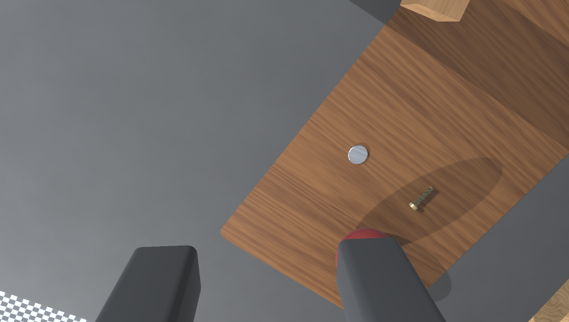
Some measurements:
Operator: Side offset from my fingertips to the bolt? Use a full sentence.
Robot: For the fingers to line up with the bolt, the hand should shift 16.5 centimeters right.
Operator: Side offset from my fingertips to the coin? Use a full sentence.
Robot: For the fingers to line up with the coin, the hand should shift 9.4 centimeters right.
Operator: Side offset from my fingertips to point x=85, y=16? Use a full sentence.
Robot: For the fingers to line up with point x=85, y=16, the hand should shift 15.2 centimeters left.
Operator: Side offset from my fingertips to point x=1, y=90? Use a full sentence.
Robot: For the fingers to line up with point x=1, y=90, the hand should shift 23.6 centimeters left.
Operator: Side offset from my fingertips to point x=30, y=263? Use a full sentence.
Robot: For the fingers to line up with point x=30, y=263, the hand should shift 25.3 centimeters left.
